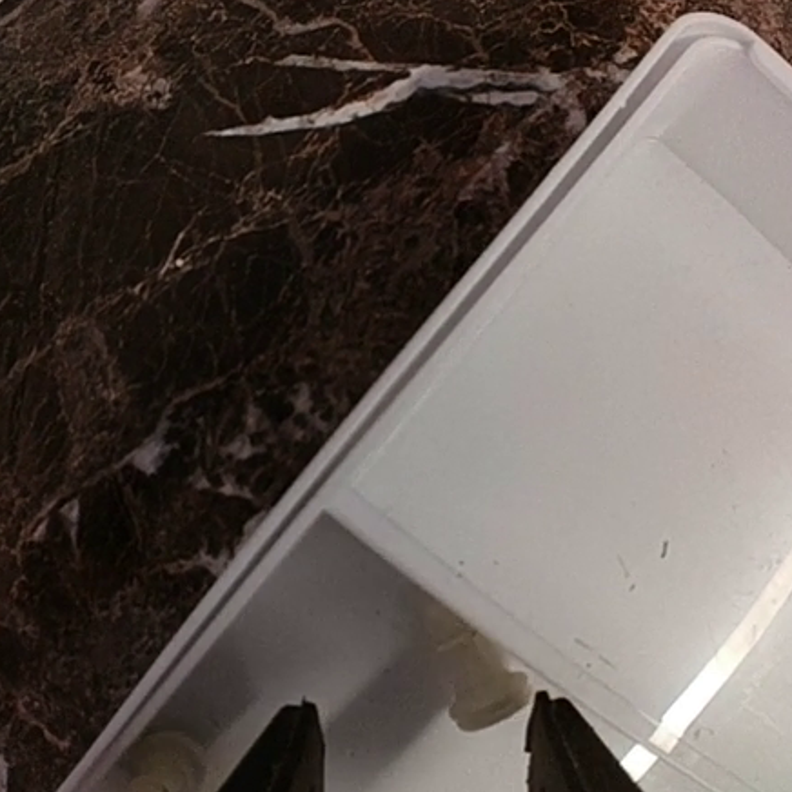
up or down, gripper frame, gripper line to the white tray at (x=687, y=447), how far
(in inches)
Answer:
up by 1.2
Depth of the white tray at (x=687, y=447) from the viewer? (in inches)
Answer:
4.6
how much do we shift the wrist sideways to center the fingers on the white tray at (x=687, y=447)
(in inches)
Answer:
right by 2.1
